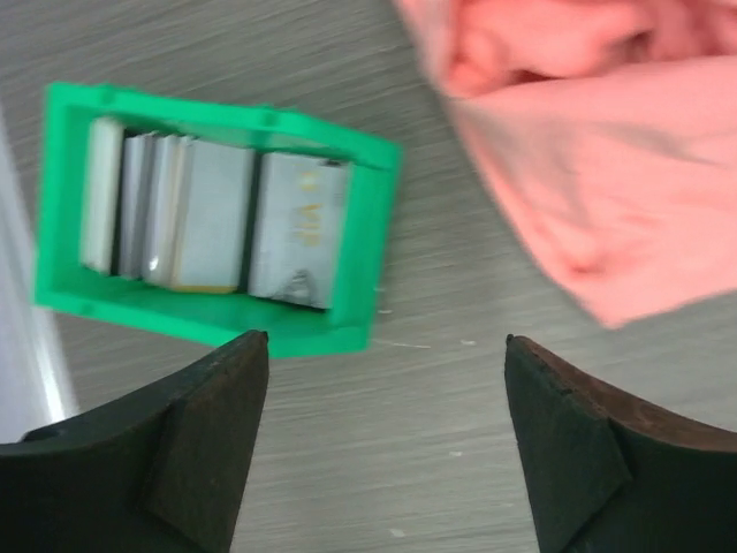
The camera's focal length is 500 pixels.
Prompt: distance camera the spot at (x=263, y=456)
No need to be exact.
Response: Roughly 14 in.

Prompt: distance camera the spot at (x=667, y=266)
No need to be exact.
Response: Roughly 10 in.

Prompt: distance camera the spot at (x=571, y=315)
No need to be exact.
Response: Roughly 12 in.

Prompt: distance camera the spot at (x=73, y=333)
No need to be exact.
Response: Roughly 14 in.

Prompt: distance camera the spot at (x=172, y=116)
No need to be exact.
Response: Roughly 10 in.

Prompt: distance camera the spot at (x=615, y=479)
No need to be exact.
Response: Roughly 3 in.

